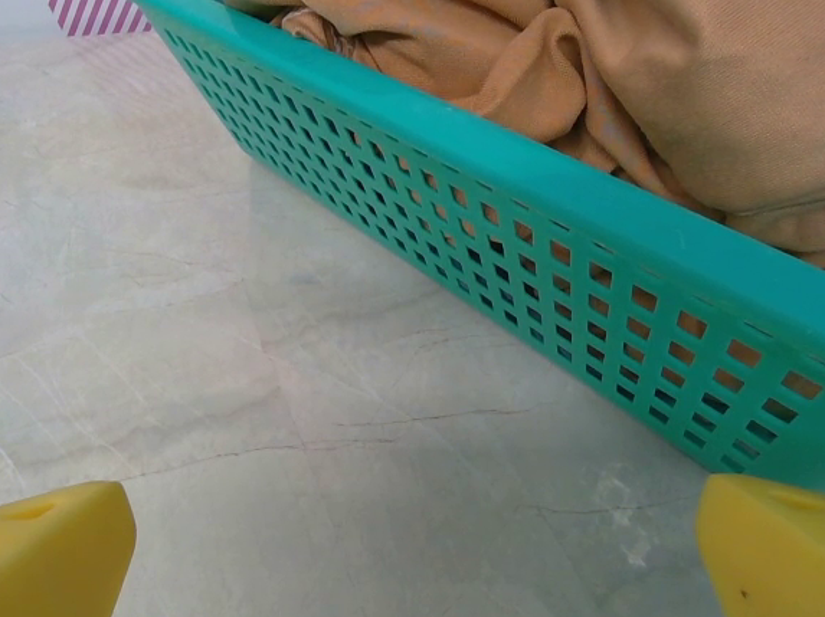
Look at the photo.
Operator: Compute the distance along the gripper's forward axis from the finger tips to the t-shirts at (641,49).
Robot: Along where the gripper points, the separation between its tips and the t-shirts at (641,49) is 6.1 cm.
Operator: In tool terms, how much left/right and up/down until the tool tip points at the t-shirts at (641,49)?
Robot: The gripper is lined up with the t-shirts at (641,49) once it moves 4.8 cm to the right and 6.7 cm up.
